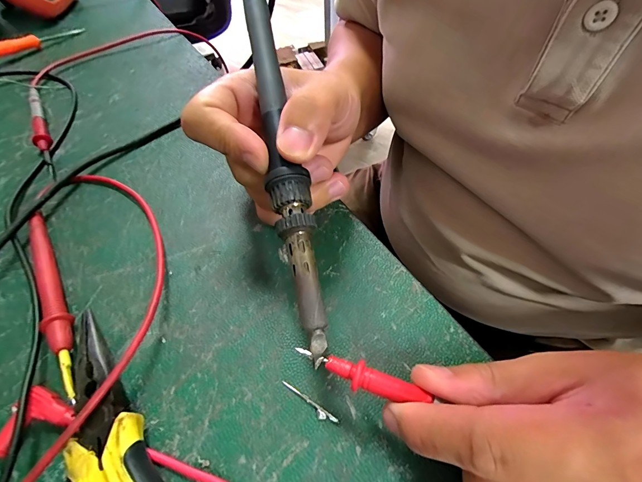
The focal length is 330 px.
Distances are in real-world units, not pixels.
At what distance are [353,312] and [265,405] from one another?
2.59 inches

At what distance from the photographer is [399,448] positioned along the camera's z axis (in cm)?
15.0

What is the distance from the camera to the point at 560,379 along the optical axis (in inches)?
5.11

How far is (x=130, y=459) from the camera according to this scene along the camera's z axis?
138mm

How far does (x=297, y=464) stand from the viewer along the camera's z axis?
0.488 feet

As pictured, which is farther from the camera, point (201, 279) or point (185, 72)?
point (185, 72)

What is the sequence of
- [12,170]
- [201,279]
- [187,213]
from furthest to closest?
[12,170]
[187,213]
[201,279]

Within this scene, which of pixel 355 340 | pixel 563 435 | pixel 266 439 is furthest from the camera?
pixel 355 340

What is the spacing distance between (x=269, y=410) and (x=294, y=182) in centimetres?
11.2

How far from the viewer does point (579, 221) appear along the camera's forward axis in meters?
0.192

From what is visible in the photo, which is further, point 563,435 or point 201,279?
point 201,279

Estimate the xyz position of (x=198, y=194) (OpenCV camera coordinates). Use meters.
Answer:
(-0.090, -0.034, 0.241)

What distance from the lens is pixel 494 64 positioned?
0.613 feet

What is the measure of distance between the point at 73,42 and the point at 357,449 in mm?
497

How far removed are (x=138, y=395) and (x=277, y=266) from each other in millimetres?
99

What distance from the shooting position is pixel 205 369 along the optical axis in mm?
173

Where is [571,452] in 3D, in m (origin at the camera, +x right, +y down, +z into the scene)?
(0.071, 0.060, 0.093)

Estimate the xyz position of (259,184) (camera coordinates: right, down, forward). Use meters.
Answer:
(-0.034, -0.031, 0.180)

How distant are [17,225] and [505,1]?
1.042ft

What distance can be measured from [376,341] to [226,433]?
0.087m

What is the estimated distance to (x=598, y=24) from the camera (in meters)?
0.144

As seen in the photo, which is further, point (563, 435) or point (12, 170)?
point (12, 170)

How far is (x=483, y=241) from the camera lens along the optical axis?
261 millimetres
